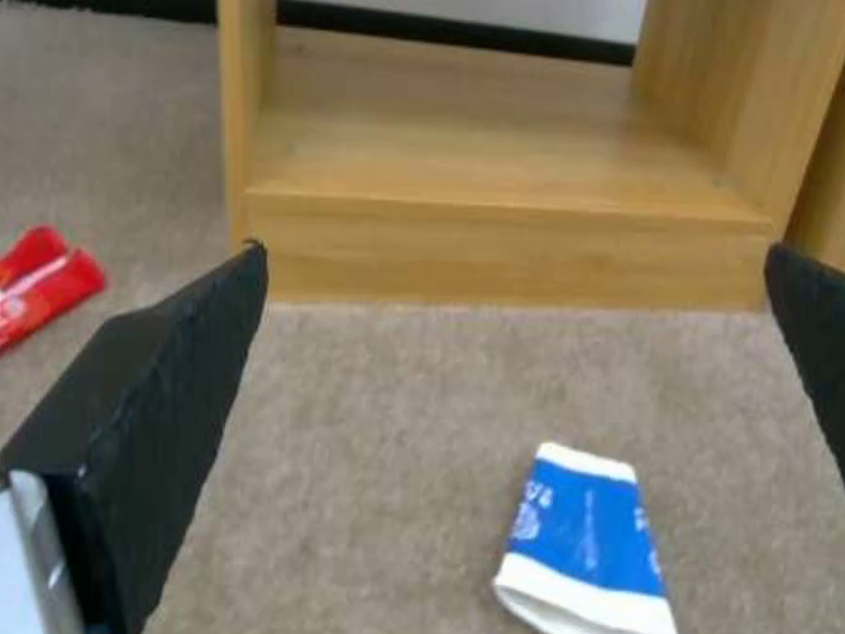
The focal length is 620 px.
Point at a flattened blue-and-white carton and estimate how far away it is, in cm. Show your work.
Pixel: (588, 549)
Endpoints: (511, 525), (662, 576)
Apparent span = √((662 - 511)² + (576 - 525)²) = 159 px
Physical span ≈ 11.3 cm
Depth = focal length × physical span / apparent span = 620 × 11.3 / 159 = 44.1 cm
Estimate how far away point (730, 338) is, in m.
0.70
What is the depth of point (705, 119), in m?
0.81
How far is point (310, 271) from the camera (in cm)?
60.7
